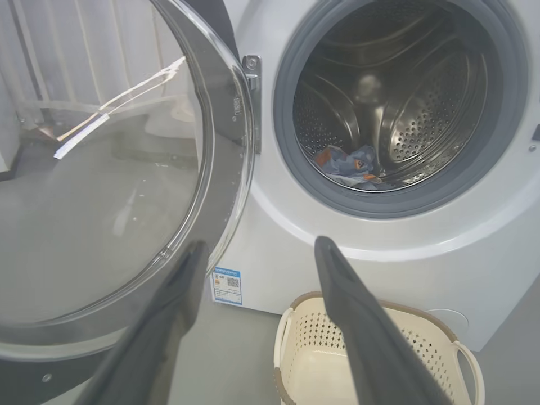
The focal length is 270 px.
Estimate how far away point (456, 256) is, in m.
0.46
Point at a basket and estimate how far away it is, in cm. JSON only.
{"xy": [312, 372], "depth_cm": 55.6}
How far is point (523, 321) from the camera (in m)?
0.67
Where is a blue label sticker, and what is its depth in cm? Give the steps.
Position in the image: (227, 277)
Edges: (213, 284), (241, 286)
Apparent size = sqrt((241 - 213)^2 + (286 - 284)^2) = 28 px
True size ≈ 6.6 cm
Depth = focal length * true size / apparent size = 270 * 6.6 / 28 = 63.6 cm
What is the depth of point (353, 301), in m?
0.07
